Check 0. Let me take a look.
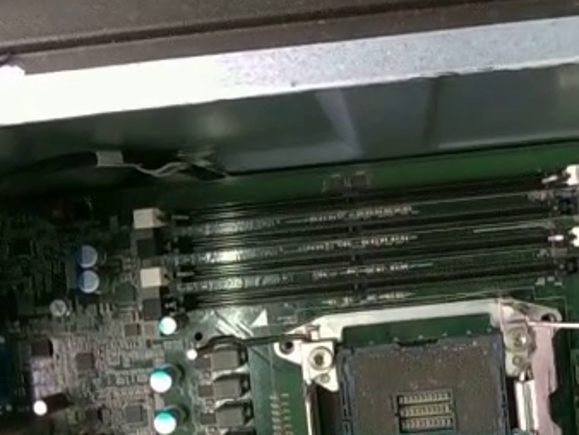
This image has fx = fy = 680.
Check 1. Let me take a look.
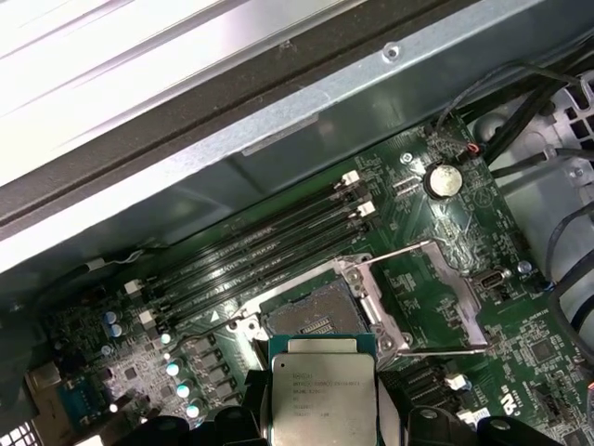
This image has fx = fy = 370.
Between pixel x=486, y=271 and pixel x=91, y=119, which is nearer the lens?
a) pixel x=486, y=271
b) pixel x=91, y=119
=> a
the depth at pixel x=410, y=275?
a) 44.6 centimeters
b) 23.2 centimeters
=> b
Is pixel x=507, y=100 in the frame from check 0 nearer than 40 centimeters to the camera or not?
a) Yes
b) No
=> a
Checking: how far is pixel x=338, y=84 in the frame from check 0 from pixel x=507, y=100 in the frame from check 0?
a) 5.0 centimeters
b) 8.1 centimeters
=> b
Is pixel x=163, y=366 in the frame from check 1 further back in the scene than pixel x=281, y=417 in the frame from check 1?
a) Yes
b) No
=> a
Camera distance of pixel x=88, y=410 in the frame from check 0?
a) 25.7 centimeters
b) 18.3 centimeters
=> a
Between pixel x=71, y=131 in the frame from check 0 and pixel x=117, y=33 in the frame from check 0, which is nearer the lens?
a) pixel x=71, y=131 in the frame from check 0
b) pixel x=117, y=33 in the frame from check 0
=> b
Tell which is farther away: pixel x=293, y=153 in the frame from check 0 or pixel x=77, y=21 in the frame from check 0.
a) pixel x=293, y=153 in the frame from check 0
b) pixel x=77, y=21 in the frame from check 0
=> a
